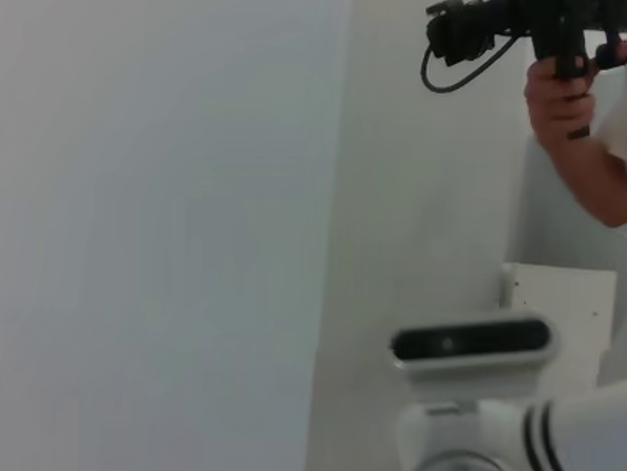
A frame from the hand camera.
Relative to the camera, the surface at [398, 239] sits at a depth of 1.73 metres.
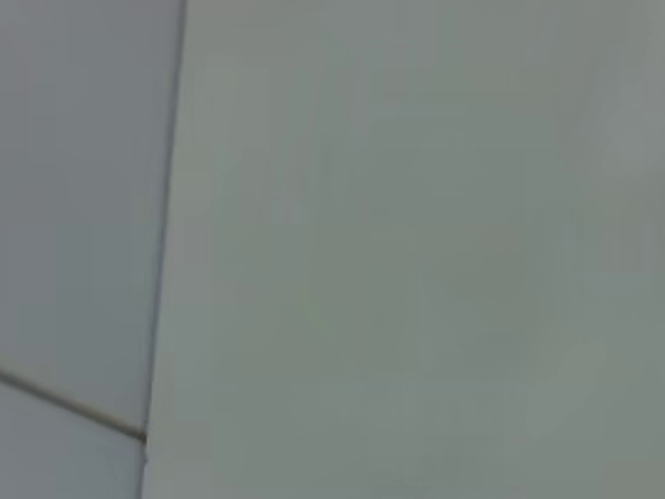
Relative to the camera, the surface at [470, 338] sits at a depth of 0.40 metres.
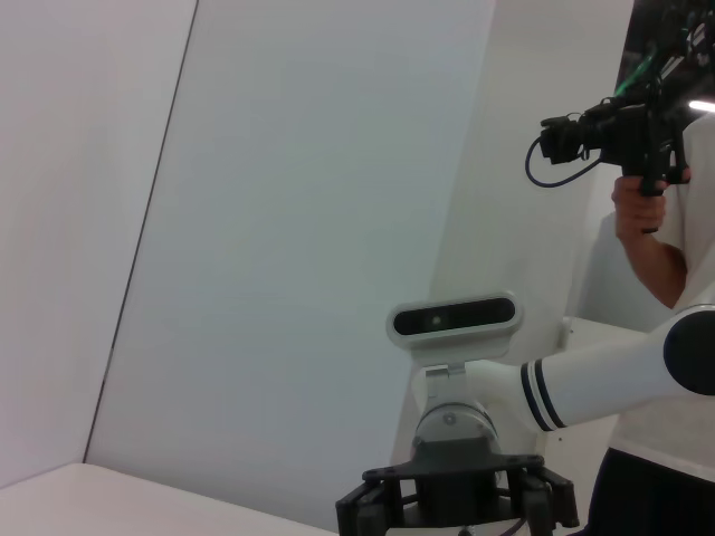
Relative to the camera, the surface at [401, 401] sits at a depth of 0.83 metres.
